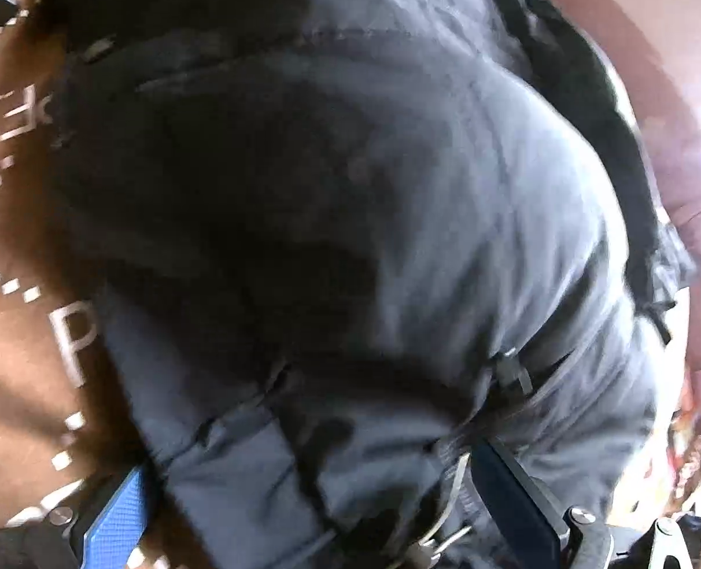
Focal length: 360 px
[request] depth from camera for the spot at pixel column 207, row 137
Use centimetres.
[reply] Roughly 9.3 cm
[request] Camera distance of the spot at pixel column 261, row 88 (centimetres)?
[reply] Roughly 9.0 cm
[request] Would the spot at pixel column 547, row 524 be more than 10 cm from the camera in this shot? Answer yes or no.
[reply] No
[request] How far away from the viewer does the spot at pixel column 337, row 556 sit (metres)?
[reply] Roughly 0.096 m
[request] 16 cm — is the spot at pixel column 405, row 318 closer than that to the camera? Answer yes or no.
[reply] Yes
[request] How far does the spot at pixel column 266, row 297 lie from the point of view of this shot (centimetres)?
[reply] Roughly 10.3 cm
